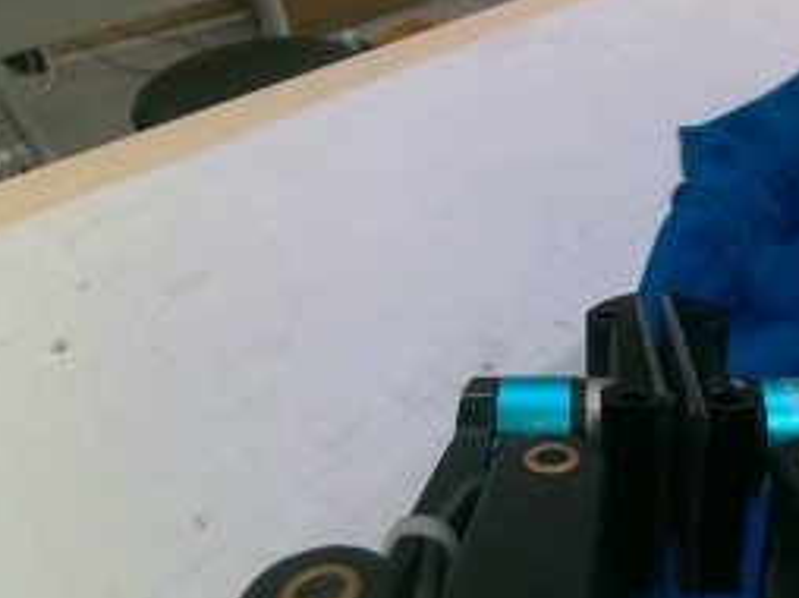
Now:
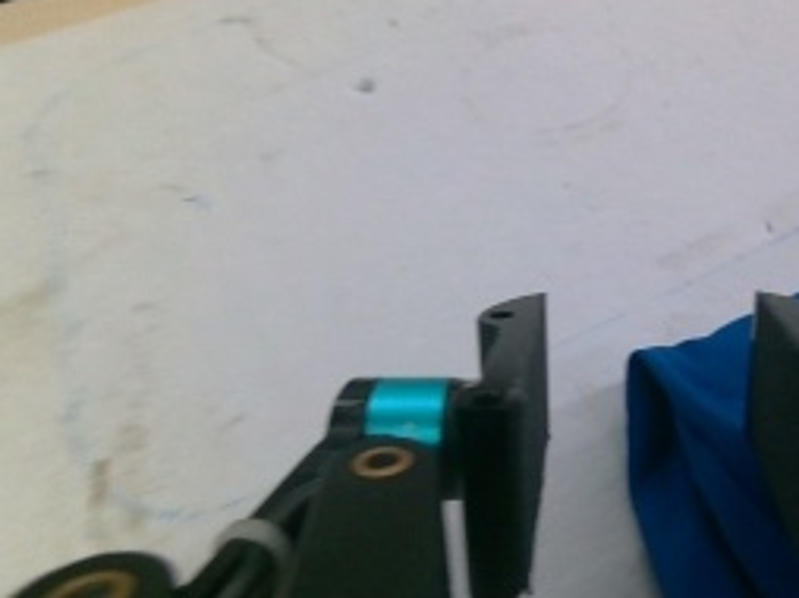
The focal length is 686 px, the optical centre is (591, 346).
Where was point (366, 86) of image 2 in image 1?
[59, 347]
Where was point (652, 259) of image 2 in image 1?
[317, 446]
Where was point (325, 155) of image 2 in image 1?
[22, 416]
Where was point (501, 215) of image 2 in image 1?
[191, 436]
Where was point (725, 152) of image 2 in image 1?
[371, 351]
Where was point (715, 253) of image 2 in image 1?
[365, 431]
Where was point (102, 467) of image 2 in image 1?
out of view
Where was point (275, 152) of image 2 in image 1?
out of view
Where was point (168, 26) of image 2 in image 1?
out of view
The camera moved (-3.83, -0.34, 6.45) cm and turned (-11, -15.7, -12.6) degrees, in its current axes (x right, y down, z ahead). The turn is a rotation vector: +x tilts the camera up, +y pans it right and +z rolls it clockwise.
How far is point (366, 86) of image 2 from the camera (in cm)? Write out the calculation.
In image 1: (59, 347)
Lens distortion: small
Corrected for the turn = (59, 347) rotated by (11, 15.7, 12.6) degrees = (325, 139)
Parallax in y = 139 - 86 = 53 px
Pixels from centre = 139 - 346 = -207 px
Depth = (focal length × move down - pixels from centre × move ahead) / parallax = (686 × (-0.34) - (-207) × 6.45) / 53 = (-233.24 - (-1335.15)) / 53 = 1101.91 / 53 = 20.8 cm
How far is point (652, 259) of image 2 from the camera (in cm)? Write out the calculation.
In image 1: (317, 446)
Lens distortion: small
Corrected for the turn = (317, 446) rotated by (11, 15.7, 12.6) degrees = (518, 274)
Parallax in x = 518 - 652 = -134 px
Pixels from centre = 518 - 591 = -73 px
Depth = (focal length × move right - pixels from centre × move ahead) / parallax = (686 × (-3.83) - (-73) × 6.45) / (-134) = (-2627.38 - (-470.85)) / (-134) = -2156.53 / (-134) = 16.1 cm
